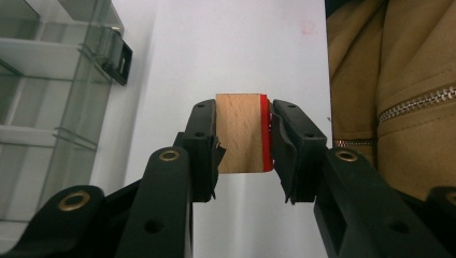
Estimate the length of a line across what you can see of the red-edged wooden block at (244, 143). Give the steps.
Physical span ~ 3.2 cm
Edge pixels: (243, 94), (246, 172)
Apparent span = sqrt((246 - 243)**2 + (172 - 94)**2) = 78 px
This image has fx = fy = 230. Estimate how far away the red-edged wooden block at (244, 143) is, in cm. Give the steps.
Distance = focal length * physical span / apparent span = 230 * 3.2 / 78 = 9.4 cm
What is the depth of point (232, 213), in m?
0.14
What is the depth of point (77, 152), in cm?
12.8
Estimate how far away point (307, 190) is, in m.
0.08
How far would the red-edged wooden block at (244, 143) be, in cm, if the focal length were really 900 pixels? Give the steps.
Distance = focal length * physical span / apparent span = 900 * 3.2 / 78 = 36.9 cm
